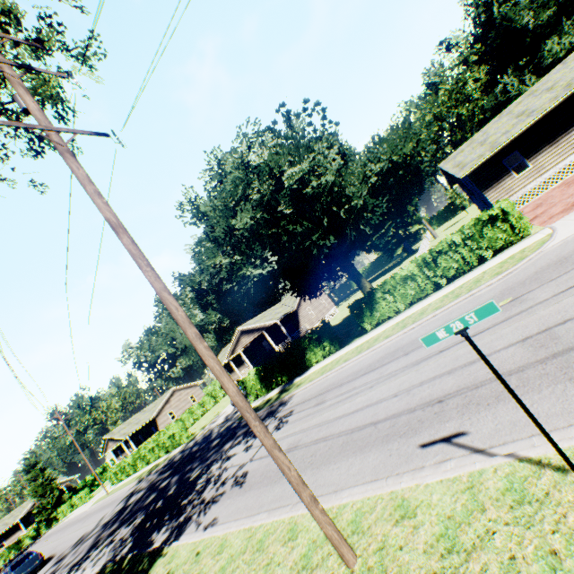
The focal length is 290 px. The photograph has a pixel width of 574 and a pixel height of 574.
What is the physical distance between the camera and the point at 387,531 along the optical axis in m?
4.47

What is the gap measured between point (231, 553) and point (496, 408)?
6694mm

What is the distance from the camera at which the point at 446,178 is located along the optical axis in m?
28.9

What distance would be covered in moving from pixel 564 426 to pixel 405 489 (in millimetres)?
2597

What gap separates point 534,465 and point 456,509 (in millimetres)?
1205

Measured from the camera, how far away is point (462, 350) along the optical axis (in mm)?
8164

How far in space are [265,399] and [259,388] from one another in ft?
8.11

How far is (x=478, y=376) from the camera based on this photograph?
6609 mm

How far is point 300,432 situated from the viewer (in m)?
10.8

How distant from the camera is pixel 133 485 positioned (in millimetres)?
28016

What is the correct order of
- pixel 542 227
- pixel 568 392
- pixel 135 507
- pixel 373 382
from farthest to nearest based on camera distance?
1. pixel 135 507
2. pixel 542 227
3. pixel 373 382
4. pixel 568 392

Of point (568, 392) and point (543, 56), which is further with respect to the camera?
point (543, 56)

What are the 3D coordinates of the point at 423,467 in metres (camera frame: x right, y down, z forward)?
(2.53, 3.34, 5.30)

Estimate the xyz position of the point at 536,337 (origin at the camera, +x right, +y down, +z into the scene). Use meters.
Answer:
(5.59, 1.13, 6.43)

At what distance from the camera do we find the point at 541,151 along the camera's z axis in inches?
770

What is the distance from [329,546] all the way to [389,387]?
512 centimetres

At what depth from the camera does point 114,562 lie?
38.1 ft

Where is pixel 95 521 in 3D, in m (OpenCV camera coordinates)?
(-16.06, 19.68, 24.08)

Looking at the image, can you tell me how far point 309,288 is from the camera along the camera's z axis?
2139 centimetres

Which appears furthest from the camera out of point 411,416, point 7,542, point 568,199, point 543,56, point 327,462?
point 7,542

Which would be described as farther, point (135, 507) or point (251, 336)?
point (251, 336)

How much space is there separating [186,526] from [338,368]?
9079 mm

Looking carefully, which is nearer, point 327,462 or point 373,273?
point 327,462
